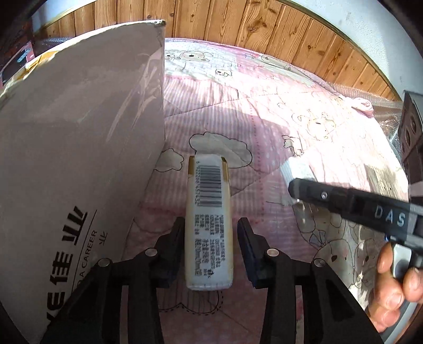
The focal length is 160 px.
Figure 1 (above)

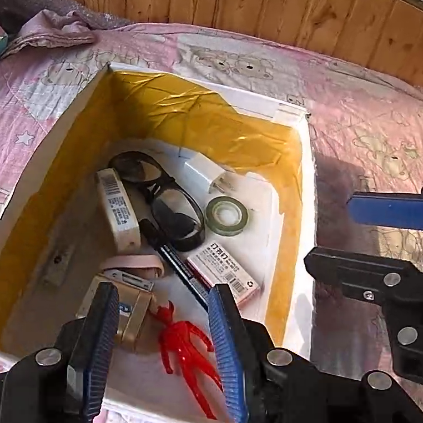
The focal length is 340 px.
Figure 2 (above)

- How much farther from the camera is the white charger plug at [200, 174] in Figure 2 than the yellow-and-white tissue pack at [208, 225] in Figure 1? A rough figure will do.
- 32 centimetres.
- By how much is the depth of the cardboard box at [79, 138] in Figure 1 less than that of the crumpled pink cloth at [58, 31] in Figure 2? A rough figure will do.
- 53 centimetres.
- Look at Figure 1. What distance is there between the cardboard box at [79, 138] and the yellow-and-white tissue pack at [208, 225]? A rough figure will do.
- Around 7 centimetres.
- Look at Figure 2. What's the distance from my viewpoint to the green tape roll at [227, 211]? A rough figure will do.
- Around 39 centimetres.
